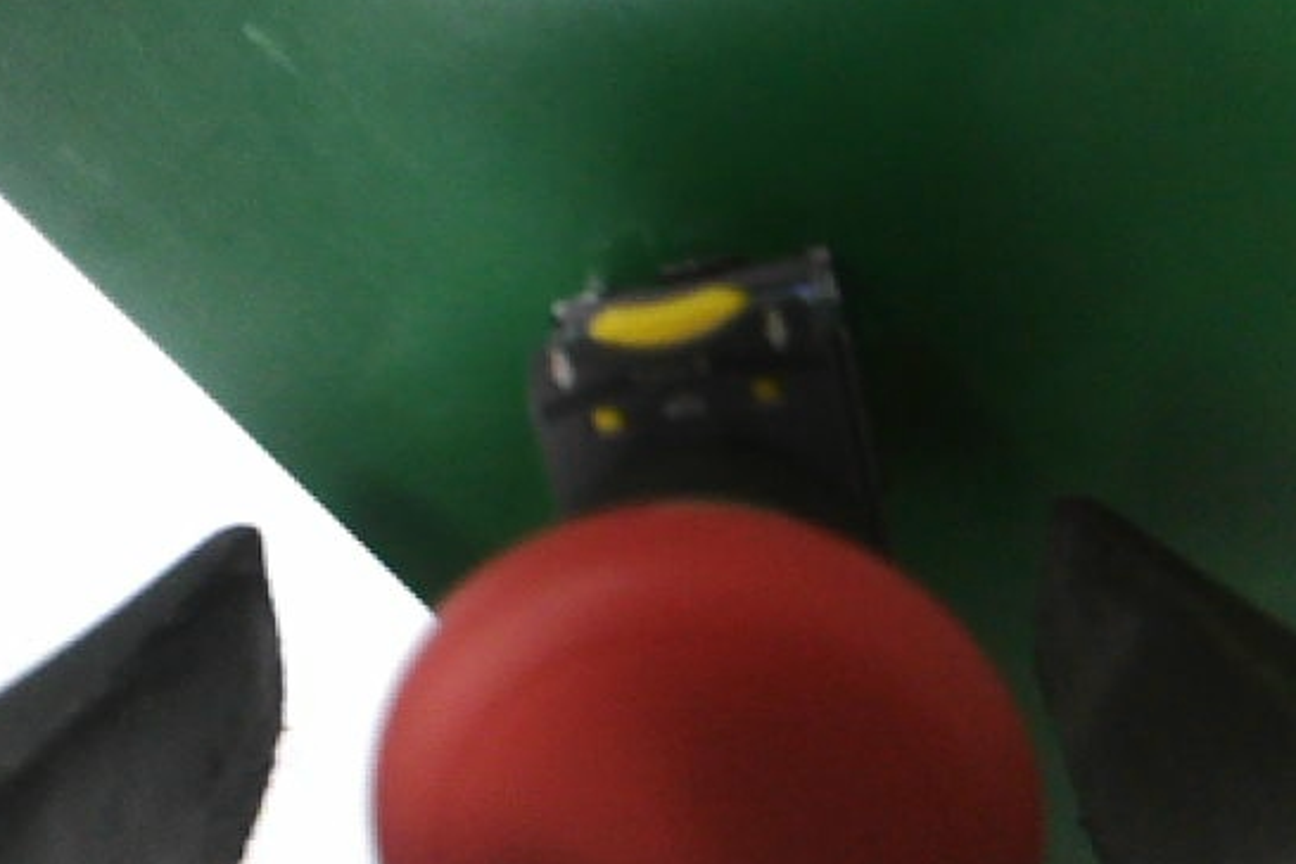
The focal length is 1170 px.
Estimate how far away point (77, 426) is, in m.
0.226
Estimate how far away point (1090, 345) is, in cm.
13.1
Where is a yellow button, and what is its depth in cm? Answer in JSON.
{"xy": [658, 324], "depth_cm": 11.8}
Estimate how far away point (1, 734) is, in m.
0.077
